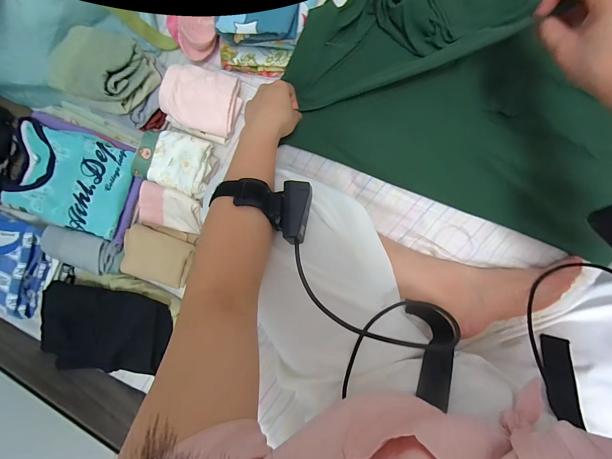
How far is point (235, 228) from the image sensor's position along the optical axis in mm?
294

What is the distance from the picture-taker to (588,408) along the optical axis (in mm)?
359

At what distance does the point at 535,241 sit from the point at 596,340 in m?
0.154

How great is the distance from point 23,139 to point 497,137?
2.369 ft

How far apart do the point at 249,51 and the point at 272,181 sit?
0.222 m

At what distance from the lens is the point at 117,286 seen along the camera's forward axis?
20.01 inches

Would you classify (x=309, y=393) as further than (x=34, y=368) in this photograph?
No

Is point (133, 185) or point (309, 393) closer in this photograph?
point (309, 393)

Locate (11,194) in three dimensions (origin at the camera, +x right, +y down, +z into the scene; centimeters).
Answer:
(-48.7, -5.8, 47.3)

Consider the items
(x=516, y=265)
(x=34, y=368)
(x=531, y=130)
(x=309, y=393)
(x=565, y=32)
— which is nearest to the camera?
(x=565, y=32)

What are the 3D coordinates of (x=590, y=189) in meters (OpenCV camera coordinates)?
(0.395, -0.056, 0.396)

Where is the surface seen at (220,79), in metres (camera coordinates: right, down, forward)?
(-0.127, -0.225, 0.427)

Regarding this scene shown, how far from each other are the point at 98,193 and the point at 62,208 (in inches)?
2.72

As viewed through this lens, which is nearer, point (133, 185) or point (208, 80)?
point (208, 80)

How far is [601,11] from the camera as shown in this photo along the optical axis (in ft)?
0.757

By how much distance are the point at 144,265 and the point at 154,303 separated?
3.33 inches

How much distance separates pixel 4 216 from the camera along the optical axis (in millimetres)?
506

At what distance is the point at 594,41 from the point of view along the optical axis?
24.1cm

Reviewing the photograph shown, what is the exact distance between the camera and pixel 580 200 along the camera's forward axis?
404mm

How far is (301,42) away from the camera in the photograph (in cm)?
38.3

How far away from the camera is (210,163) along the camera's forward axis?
0.459 meters

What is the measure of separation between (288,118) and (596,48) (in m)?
0.300

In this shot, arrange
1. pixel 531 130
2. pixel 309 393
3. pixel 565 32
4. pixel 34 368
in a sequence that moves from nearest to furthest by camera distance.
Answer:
pixel 565 32 < pixel 309 393 < pixel 531 130 < pixel 34 368
